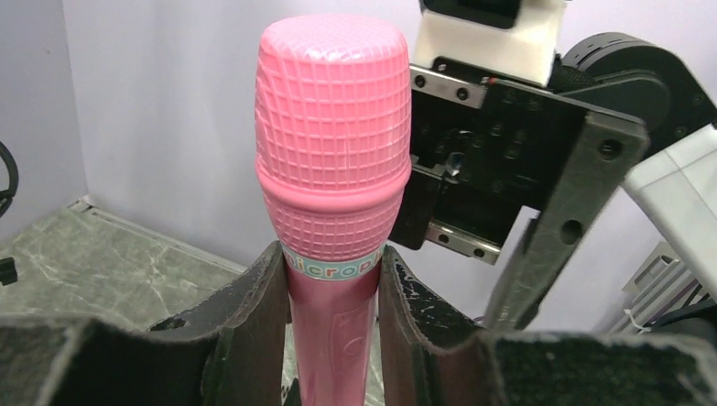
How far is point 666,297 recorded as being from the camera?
1.932ft

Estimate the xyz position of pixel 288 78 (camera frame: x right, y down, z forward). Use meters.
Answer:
(-0.016, -0.028, 0.089)

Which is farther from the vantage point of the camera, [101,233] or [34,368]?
[101,233]

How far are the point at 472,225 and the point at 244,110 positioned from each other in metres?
0.506

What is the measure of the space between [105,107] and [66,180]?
0.557 feet

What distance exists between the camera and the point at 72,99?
67.6 centimetres

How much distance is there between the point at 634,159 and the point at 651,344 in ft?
0.432

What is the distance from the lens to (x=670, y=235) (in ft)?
0.814

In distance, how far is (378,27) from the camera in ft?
0.335

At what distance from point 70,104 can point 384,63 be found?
2.580 feet

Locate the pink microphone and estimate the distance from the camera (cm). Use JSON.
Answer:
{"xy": [333, 140], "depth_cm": 9.4}

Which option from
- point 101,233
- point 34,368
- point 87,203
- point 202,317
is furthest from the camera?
point 87,203

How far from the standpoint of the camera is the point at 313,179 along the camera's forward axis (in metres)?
0.100

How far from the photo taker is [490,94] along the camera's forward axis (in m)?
0.162

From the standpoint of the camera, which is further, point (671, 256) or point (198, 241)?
point (198, 241)

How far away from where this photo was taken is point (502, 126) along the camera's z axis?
6.53 inches

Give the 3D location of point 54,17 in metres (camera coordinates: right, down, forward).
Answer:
(-0.464, -0.282, 0.595)

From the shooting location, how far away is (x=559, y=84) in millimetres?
199
